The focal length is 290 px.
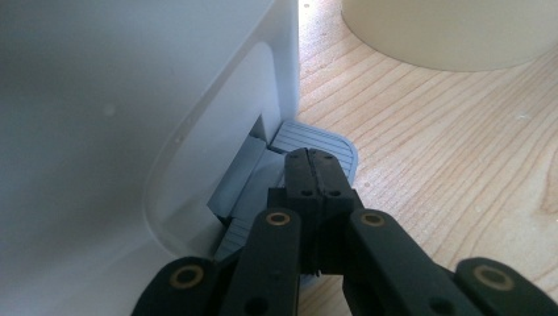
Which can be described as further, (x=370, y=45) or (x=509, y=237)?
(x=370, y=45)

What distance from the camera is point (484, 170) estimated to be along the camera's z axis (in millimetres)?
128

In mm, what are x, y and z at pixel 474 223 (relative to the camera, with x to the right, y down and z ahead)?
(80, 27, 116)

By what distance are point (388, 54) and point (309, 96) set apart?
0.188ft

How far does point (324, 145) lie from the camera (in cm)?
13.1

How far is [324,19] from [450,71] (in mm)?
91

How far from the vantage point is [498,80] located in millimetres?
154

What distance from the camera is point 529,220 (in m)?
0.115

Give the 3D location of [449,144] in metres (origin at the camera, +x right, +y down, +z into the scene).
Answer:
(0.082, -0.007, 0.137)

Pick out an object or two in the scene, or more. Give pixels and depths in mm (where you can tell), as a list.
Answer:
- grey pedal (323, 140)
- bowl (449, 32): 144 mm

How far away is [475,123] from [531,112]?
1.09 inches

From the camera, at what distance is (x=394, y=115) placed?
15.0cm

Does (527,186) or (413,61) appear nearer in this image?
(527,186)

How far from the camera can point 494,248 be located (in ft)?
0.364

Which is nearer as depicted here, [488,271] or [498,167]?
[488,271]

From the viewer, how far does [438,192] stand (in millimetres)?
125

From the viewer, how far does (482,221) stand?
0.381 ft

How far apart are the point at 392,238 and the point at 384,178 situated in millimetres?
75
